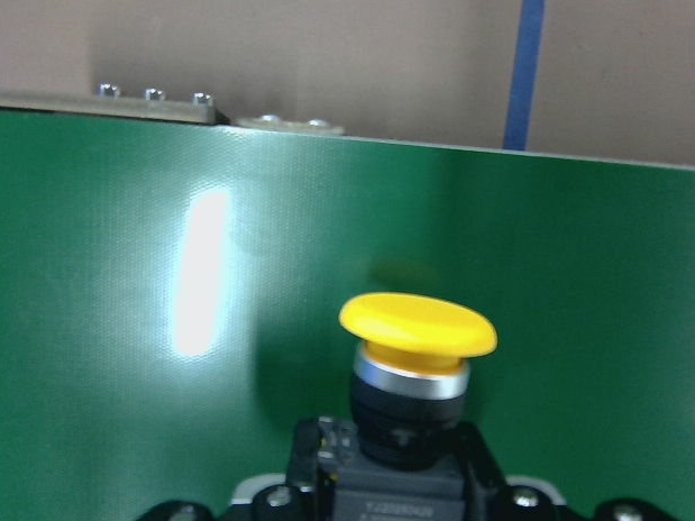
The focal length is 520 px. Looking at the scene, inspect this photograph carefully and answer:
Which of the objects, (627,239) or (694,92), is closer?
(627,239)

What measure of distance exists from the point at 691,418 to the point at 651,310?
41 mm

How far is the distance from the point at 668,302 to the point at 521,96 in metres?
0.106

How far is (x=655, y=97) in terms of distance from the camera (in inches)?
8.89

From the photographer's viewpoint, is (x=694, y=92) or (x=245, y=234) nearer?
(x=245, y=234)

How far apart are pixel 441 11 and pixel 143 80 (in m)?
0.129

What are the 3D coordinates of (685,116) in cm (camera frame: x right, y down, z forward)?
(14.9, -6.4, 22.7)

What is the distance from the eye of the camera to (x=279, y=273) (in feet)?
0.542

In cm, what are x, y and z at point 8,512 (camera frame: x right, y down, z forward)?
(-11.3, 8.4, 17.3)

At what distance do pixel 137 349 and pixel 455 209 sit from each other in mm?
110

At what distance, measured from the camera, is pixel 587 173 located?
162mm

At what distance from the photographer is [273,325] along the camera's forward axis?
16.7cm

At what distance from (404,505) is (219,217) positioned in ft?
0.321

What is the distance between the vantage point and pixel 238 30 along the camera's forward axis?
0.721ft

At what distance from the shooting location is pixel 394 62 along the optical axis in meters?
0.222

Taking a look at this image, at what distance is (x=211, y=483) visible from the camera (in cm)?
17.3

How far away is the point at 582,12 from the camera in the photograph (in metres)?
0.220

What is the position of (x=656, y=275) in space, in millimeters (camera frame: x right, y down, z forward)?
(100, 5, 167)

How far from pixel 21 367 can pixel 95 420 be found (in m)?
0.029

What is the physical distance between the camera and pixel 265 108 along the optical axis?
0.734 feet

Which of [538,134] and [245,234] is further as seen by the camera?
[538,134]
